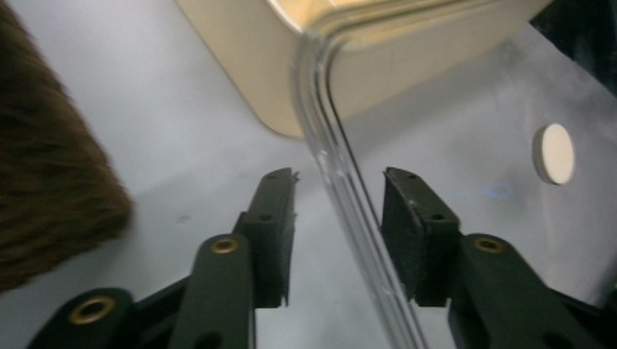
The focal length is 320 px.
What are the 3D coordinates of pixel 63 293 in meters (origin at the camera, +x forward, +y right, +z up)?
(0.121, -0.095, -0.046)

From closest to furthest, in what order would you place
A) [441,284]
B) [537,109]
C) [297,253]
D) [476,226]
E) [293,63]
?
[441,284], [293,63], [297,253], [476,226], [537,109]

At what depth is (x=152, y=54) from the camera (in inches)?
7.12

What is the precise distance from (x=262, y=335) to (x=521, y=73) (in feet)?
1.022

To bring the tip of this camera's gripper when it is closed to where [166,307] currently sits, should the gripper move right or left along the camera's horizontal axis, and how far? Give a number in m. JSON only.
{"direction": "left", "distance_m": 0.039}

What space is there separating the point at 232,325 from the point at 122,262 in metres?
0.107

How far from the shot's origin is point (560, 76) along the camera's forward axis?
1.013ft

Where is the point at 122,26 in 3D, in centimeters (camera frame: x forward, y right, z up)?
(18.3, -10.8, 8.6)

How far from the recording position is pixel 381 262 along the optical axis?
0.165 m

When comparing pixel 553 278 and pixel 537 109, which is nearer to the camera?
pixel 553 278

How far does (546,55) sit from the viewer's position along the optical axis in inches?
12.50

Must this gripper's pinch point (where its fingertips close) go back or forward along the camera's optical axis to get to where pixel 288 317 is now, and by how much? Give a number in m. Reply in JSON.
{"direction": "forward", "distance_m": 0.029}

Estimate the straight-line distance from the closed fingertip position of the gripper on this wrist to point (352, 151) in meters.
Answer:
0.082

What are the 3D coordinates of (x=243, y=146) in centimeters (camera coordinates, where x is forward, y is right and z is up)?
(17.2, -3.5, 1.5)

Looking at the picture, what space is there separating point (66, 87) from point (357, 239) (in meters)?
0.167

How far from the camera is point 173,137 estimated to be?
0.163 metres

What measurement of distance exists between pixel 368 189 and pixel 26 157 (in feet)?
0.492

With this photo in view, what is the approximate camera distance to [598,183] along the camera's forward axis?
25.1cm

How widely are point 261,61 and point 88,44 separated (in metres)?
0.103

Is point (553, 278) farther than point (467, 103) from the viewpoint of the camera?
No

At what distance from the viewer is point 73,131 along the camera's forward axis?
0.075 meters

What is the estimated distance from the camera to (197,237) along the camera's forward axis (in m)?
0.145

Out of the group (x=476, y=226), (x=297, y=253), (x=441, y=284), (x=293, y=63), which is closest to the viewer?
(x=441, y=284)

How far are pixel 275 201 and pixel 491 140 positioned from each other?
215mm

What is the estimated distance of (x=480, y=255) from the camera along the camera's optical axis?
2.60 inches

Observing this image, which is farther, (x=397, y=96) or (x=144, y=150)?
(x=397, y=96)

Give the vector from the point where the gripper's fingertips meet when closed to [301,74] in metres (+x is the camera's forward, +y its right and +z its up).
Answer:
(0.024, -0.013, 0.050)
